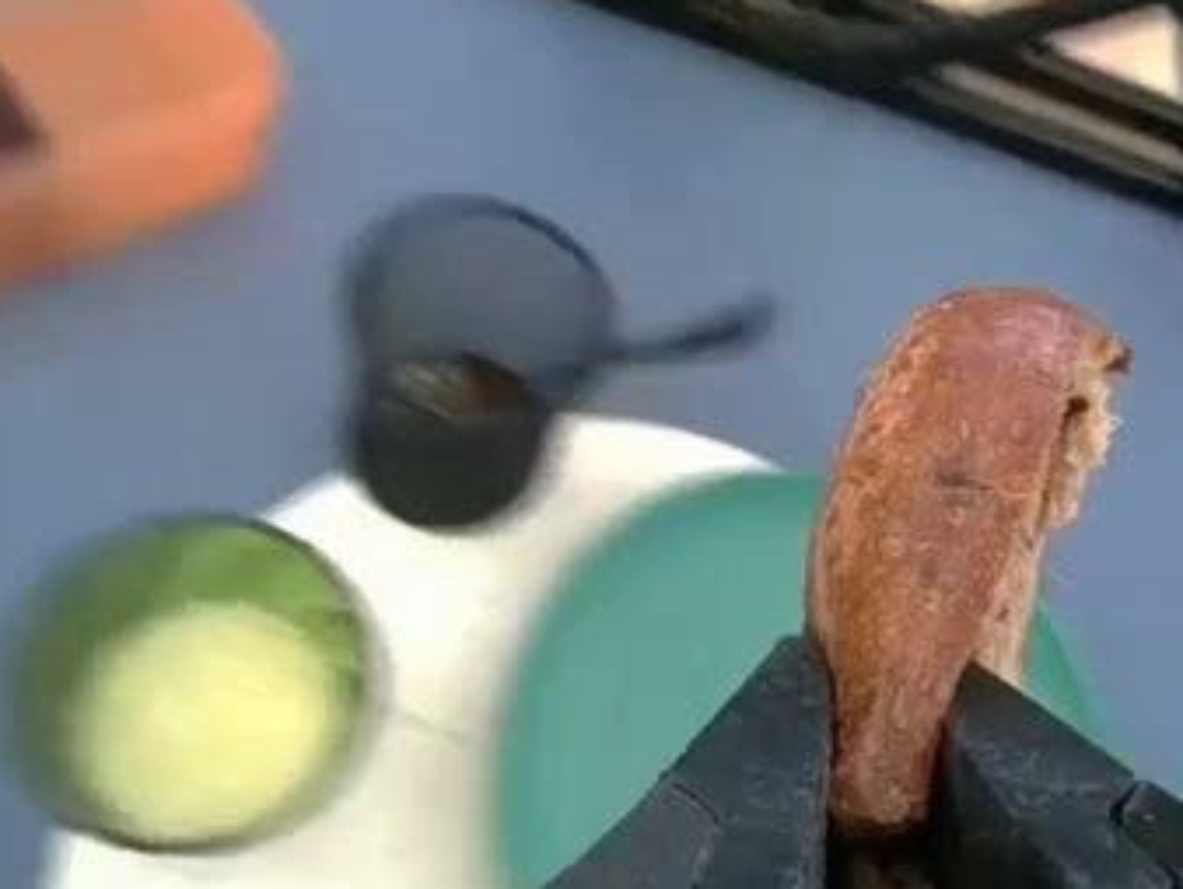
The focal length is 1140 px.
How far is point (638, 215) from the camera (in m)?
0.527
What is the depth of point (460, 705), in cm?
41.9
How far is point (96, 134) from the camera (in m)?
0.388
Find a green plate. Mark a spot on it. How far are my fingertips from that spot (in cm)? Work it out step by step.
Where the fingertips would meet: at (856, 696), depth ≈ 11.0 cm
Green plate: at (677, 607), depth ≈ 45.3 cm
Ahead = object depth - fingertip depth = 45.3 - 11.0 = 34.3 cm
Right of the fingertips ≈ -4.0 cm
Down from the fingertips ≈ 2.4 cm
Total distance = √(ahead² + right² + down²) = √(34.3² + (-4.0)² + 2.4²) = 34.6 cm
